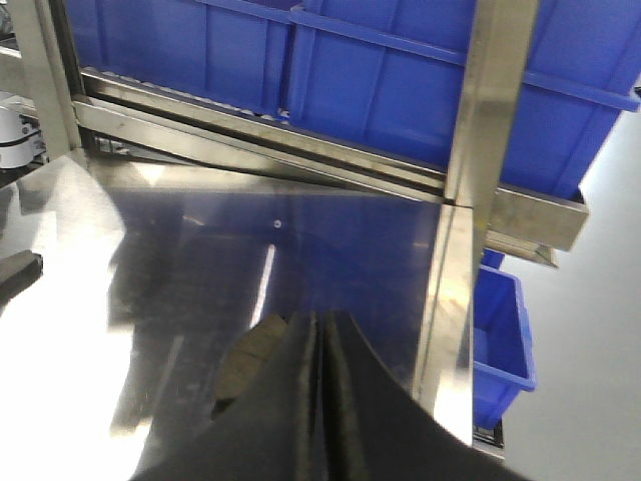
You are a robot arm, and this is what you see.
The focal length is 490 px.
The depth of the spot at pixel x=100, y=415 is 37.0 cm.
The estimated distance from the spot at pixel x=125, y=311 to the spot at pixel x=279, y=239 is 18.8 cm.
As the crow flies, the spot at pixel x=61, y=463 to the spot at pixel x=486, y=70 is 55.2 cm.
